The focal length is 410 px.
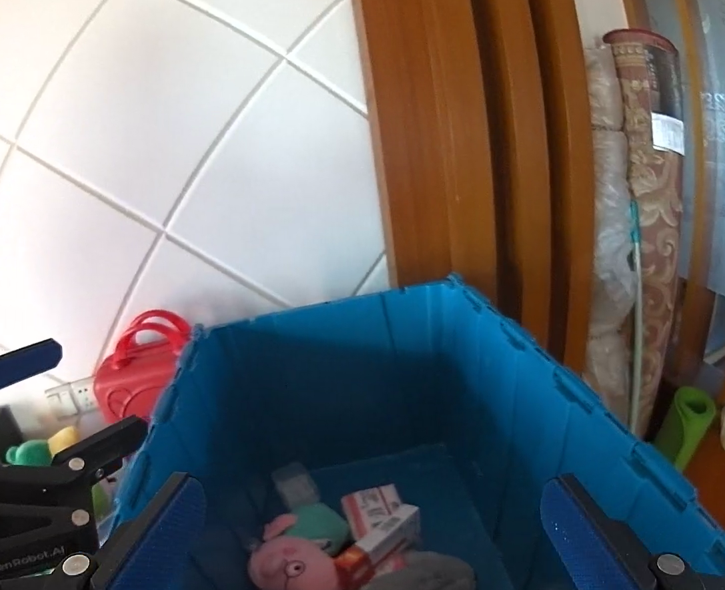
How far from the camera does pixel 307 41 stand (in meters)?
0.716

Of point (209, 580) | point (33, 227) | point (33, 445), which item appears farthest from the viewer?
point (33, 227)

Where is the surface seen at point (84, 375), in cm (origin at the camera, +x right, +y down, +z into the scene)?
(-63.5, 15.8, 77.0)

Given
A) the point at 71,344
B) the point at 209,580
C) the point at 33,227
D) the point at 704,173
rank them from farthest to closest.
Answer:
the point at 704,173 → the point at 71,344 → the point at 33,227 → the point at 209,580

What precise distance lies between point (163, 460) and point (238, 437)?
236 millimetres

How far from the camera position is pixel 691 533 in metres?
0.158

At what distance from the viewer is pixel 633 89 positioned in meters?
0.774

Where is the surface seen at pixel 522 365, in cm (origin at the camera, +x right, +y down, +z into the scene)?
(16.4, 6.9, 39.5)

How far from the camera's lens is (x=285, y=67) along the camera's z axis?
2.373ft

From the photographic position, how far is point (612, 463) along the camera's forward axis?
24.7 centimetres

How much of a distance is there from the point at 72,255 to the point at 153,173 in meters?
0.241

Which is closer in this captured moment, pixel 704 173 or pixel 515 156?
pixel 515 156

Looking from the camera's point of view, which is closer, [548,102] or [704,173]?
[548,102]

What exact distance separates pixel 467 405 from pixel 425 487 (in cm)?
15.8

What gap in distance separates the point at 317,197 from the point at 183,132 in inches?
12.04

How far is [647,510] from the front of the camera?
202mm

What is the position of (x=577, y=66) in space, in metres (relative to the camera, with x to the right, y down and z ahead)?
(0.450, -0.515, 0.705)

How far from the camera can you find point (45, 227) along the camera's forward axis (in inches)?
26.15

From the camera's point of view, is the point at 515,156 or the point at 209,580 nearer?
the point at 209,580

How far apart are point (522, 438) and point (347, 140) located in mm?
651

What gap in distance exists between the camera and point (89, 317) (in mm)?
744

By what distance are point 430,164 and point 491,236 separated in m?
0.183

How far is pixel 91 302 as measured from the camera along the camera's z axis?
2.424ft
